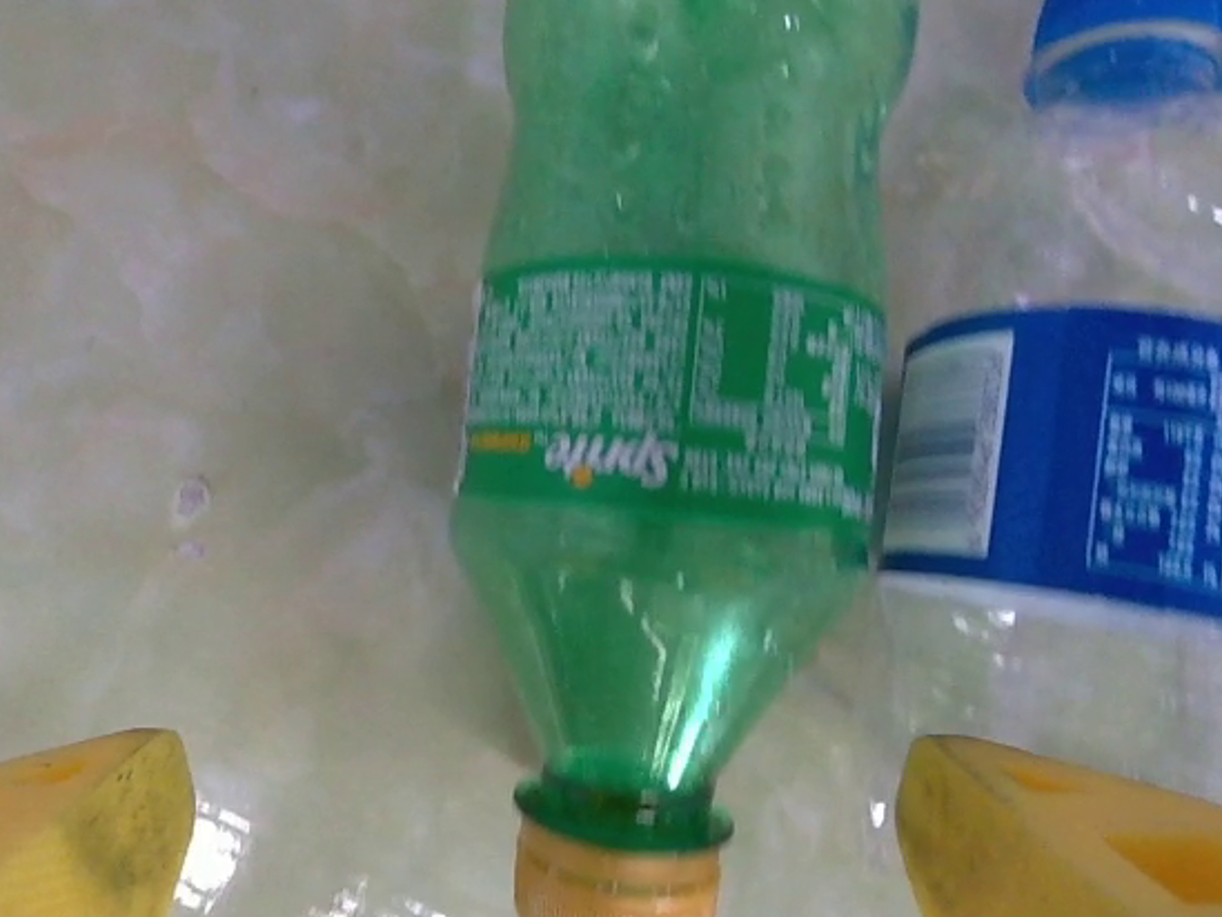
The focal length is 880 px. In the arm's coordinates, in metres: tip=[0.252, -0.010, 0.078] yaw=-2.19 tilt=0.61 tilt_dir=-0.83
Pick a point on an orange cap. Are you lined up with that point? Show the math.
Orange cap: pixel (631, 913)
Where the gripper would land if lowered straight down: (518, 684)
Offset right in the picture ≈ 0.015 m
Offset up in the picture ≈ -0.031 m
Picture right, in the arm's axes = (cos(yaw), sin(yaw)) = (cos(-2.19), sin(-2.19)) = (-0.580, -0.814)
Picture up, in the arm's axes = (-sin(yaw), cos(yaw)) = (0.814, -0.580)
Move = offset right × picture right + offset up × picture up = 0.015 × (-0.580, -0.814) + (-0.031) × (0.814, -0.580) = (-0.034, 0.006) m
New position = tip + move = (0.252, -0.010) + (-0.034, 0.006) = (0.218, -0.004) m
Distance to move = √((-0.034)² + 0.006²) = 0.035 m
Lined up (within 0.02 m)? 0.035 ≥ 0.02, so no
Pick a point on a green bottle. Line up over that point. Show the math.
Green bottle: pixel (659, 524)
Where the gripper would land if lowered straight down: (518, 684)
Offset right in the picture ≈ 0.015 m
Offset up in the picture ≈ 0.022 m
Picture right, in the arm's axes = (cos(yaw), sin(yaw)) = (cos(-2.19), sin(-2.19)) = (-0.580, -0.814)
Picture up, in the arm's axes = (-sin(yaw), cos(yaw)) = (0.814, -0.580)
Move = offset right × picture right + offset up × picture up = 0.015 × (-0.580, -0.814) + 0.022 × (0.814, -0.580) = (0.009, -0.025) m
New position = tip + move = (0.252, -0.010) + (0.009, -0.025) = (0.261, -0.035) m
Distance to move = √(0.009² + (-0.025)²) = 0.027 m
Lined up before moving (within 0.02 m)? 0.027 ≥ 0.02, so no
